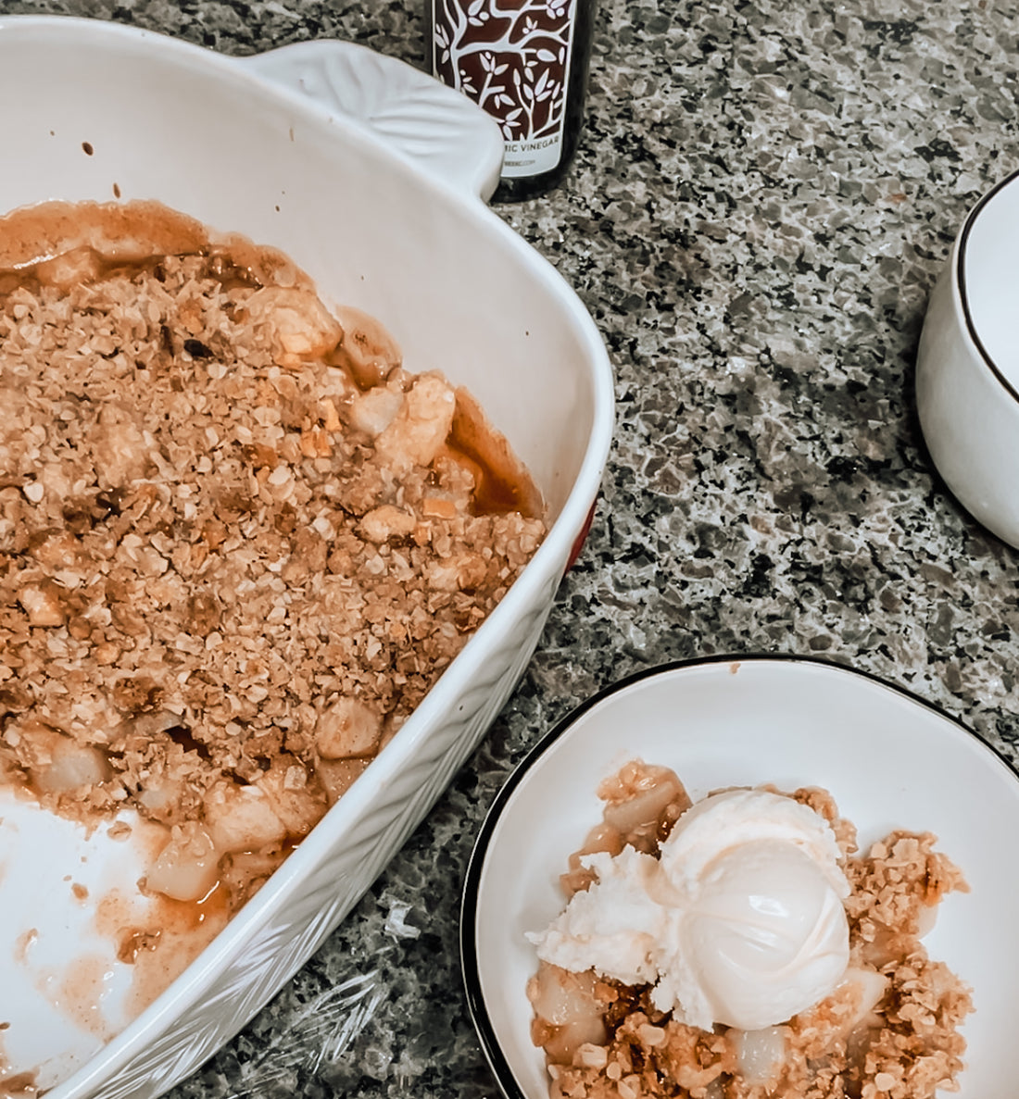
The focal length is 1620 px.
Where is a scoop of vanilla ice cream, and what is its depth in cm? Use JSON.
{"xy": [718, 913], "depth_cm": 42.5}
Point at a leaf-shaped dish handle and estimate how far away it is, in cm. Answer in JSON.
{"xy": [395, 106], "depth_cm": 48.0}
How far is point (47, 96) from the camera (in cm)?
51.8
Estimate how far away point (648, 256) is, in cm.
58.7
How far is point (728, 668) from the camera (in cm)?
46.4
